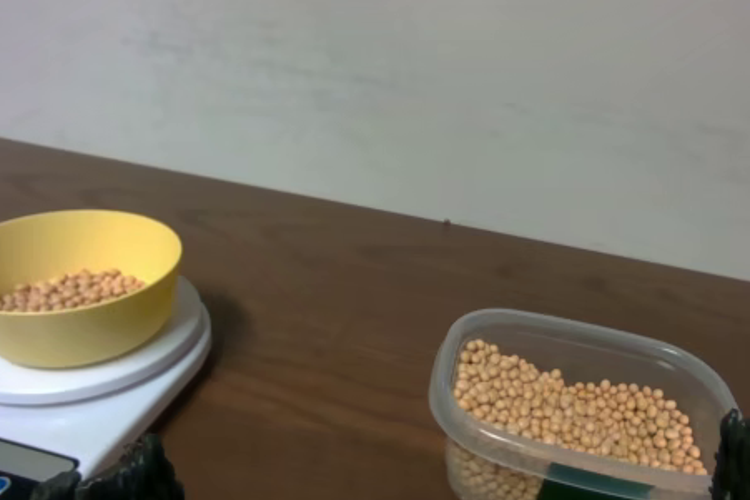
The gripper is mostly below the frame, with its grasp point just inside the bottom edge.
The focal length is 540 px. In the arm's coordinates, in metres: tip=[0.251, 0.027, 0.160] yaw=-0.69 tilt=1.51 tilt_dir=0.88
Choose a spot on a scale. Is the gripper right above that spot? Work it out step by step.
Scale: pixel (10, 422)
Spot straight below the gripper: below the picture
Offset right in the picture: about -0.201 m
Offset up in the picture: about 0.140 m
Picture right, in the arm's axes = (cos(yaw), sin(yaw)) = (cos(-0.69), sin(-0.69)) = (0.771, -0.637)
Picture up, in the arm's axes = (-sin(yaw), cos(yaw)) = (0.637, 0.771)
Move = offset right * picture right + offset up * picture up = -0.201 * (0.771, -0.637) + 0.140 * (0.637, 0.771) = (-0.066, 0.236) m
Target = tip + move = (0.251, 0.027) + (-0.066, 0.236) = (0.185, 0.263) m
Length of the move = sqrt((-0.066)^2 + 0.236^2) = 0.245 m
Lined up (within 0.02 m)? 0.245 >= 0.02, so no
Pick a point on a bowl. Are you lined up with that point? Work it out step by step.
Bowl: pixel (40, 246)
Spot straight below the gripper: below the picture
Offset right in the picture: about -0.239 m
Offset up in the picture: about 0.240 m
Picture right, in the arm's axes = (cos(yaw), sin(yaw)) = (cos(-0.69), sin(-0.69)) = (0.771, -0.637)
Picture up, in the arm's axes = (-sin(yaw), cos(yaw)) = (0.637, 0.771)
Move = offset right * picture right + offset up * picture up = -0.239 * (0.771, -0.637) + 0.240 * (0.637, 0.771) = (-0.031, 0.337) m
Target = tip + move = (0.251, 0.027) + (-0.031, 0.337) = (0.220, 0.364) m
Length of the move = sqrt((-0.031)^2 + 0.337^2) = 0.338 m
Lined up (within 0.02 m)? 0.338 >= 0.02, so no
